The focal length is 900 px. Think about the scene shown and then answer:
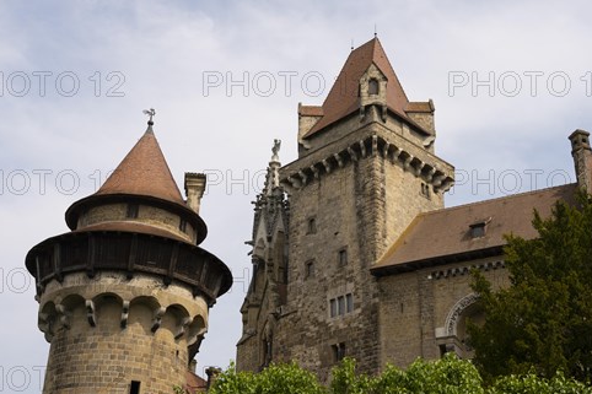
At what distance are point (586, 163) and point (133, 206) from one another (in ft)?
61.1

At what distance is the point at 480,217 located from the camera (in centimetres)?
3917

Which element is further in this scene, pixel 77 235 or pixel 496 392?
pixel 77 235

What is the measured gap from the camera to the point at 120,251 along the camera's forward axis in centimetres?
3104

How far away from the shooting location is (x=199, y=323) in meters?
32.5

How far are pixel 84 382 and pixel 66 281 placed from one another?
12.2ft

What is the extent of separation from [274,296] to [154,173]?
11906 mm

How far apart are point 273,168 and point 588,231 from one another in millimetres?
34152

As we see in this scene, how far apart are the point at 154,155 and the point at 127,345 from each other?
872 centimetres

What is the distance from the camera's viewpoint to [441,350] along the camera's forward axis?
117 feet

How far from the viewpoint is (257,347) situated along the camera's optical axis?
1850 inches

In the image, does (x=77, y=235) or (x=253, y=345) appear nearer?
(x=77, y=235)

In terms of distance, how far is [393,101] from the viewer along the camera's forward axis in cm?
4508

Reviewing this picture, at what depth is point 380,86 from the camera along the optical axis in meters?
43.8

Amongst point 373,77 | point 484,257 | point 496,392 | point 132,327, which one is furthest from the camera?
point 373,77

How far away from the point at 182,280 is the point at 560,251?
532 inches

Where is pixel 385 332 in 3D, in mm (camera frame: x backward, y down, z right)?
(-37233, 5615, 3700)

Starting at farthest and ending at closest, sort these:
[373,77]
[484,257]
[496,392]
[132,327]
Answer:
[373,77] → [484,257] → [132,327] → [496,392]

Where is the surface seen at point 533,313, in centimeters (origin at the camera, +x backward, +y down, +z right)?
(-2252, 295, 600)

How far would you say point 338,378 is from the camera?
70.5 ft

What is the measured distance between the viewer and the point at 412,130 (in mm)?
44801

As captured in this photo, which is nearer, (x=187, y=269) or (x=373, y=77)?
(x=187, y=269)

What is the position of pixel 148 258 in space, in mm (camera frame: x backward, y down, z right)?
(-31223, 2122, -5107)
